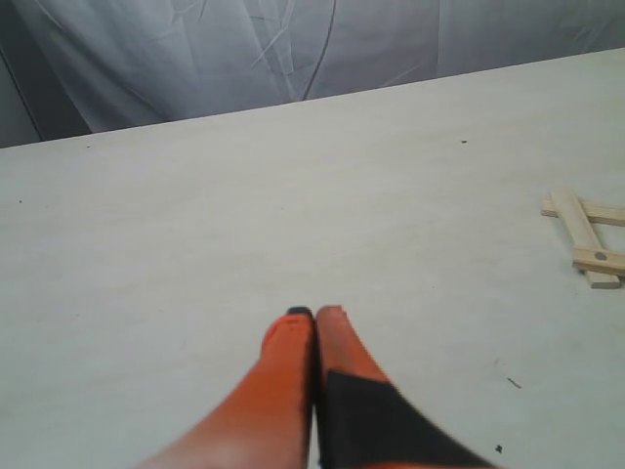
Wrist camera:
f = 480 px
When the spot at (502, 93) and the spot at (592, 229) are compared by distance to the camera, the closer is the spot at (592, 229).
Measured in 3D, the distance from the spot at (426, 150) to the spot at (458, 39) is 377 mm.
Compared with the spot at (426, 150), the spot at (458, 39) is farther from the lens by 281 mm.
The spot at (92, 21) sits 769 mm from the camera.
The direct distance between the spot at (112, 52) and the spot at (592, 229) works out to 747 mm.
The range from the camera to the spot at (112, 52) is 803 mm.
